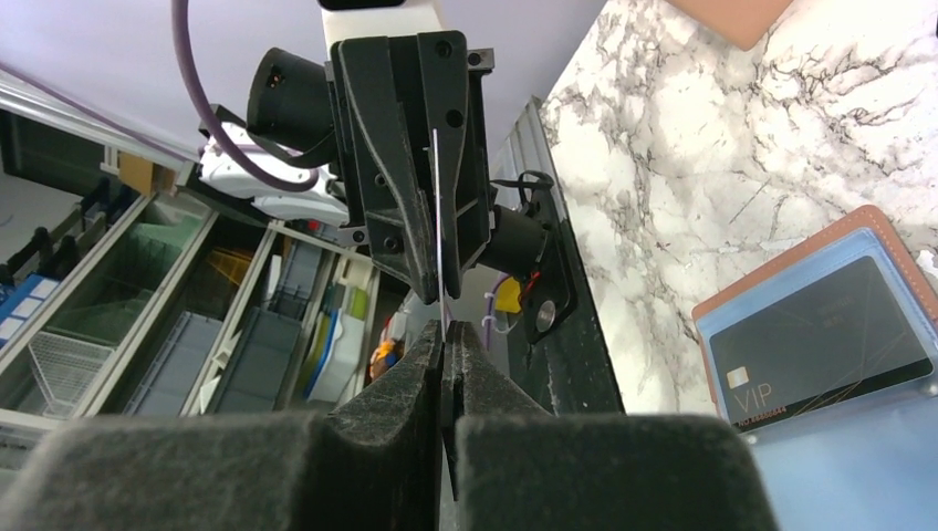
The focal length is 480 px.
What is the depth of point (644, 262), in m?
0.346
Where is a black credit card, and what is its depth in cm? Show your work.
Position in the image: (825, 347)
Edges: (717, 371), (903, 313)
Size in the image = √((903 − 717)² + (371 − 313)²) = 195 px
True size ≈ 8.3 cm
Distance = focal length × true size / size in the image = 480 × 8.3 / 195 = 20.4 cm
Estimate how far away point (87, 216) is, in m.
2.346
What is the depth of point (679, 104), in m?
0.366
